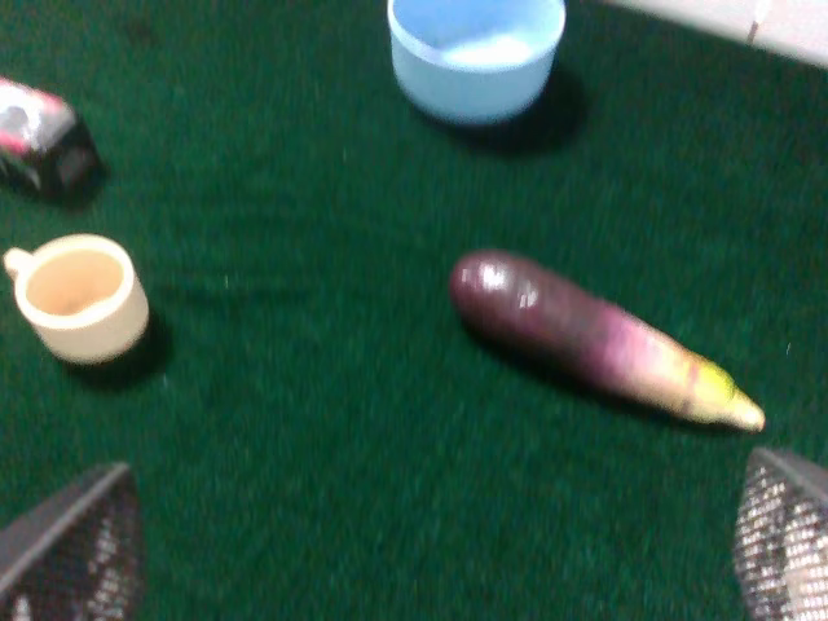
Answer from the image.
Tell me the along-axis distance from the gripper's tips to the mug @ column 79, row 291.
0.299 metres
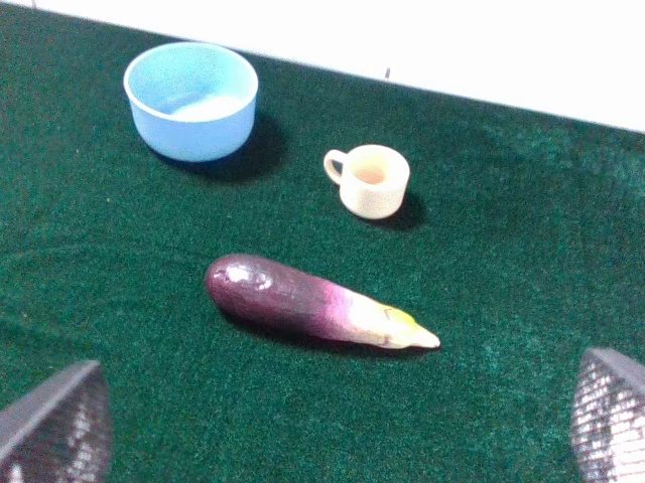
Tell me the along-axis distance from the gripper's tips to the mug @ column 373, row 178.
0.420 metres
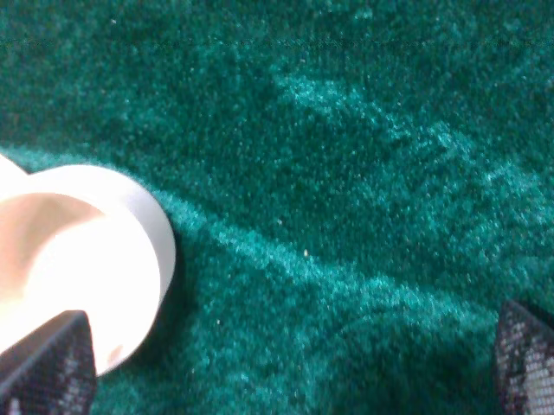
Tell me the along-axis distance from the gripper's tips to the mug @ column 87, row 241.
0.049 metres
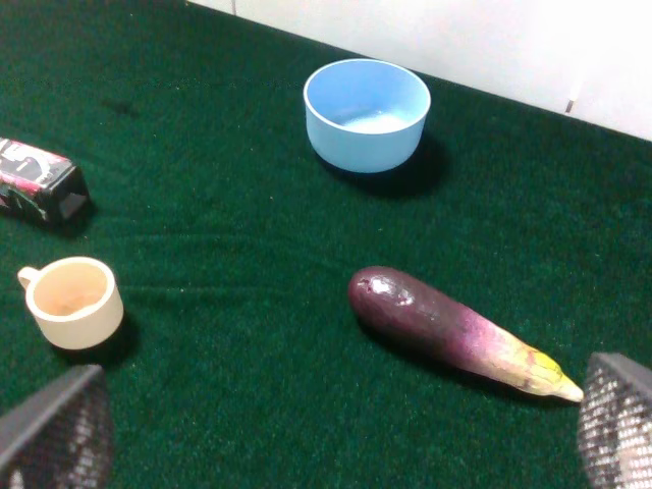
Tell me the along-axis distance from the gripper's tips to the mug @ column 73, row 301.
0.304 metres
